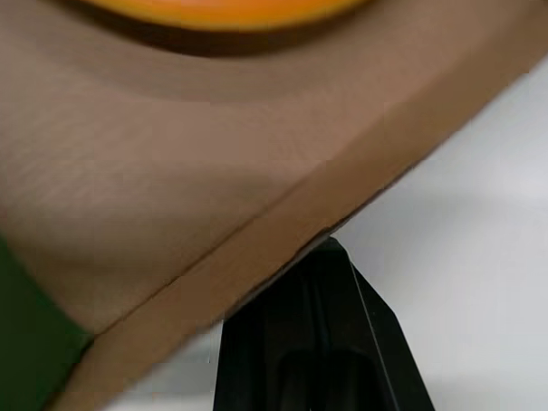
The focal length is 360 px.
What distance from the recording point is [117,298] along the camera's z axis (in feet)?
0.273

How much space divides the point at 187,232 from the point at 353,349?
48mm

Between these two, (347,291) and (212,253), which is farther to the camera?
(212,253)

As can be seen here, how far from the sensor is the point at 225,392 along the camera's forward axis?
5.6 centimetres

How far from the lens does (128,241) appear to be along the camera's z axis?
0.084 metres

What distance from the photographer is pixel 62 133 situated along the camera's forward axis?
81 mm

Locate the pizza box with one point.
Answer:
[249, 248]

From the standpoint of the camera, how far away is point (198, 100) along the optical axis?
92mm

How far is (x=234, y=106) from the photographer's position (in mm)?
95

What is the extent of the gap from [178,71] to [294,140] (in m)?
0.035

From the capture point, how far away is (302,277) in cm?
6.7

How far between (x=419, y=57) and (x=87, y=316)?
4.86 inches

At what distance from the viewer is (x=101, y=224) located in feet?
0.270

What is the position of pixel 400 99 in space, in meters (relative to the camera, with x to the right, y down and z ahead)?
(0.039, -0.033, 0.110)

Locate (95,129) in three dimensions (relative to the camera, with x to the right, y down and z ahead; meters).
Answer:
(-0.043, -0.018, 0.083)

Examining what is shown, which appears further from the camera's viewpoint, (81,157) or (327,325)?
(81,157)

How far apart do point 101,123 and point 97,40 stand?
21mm
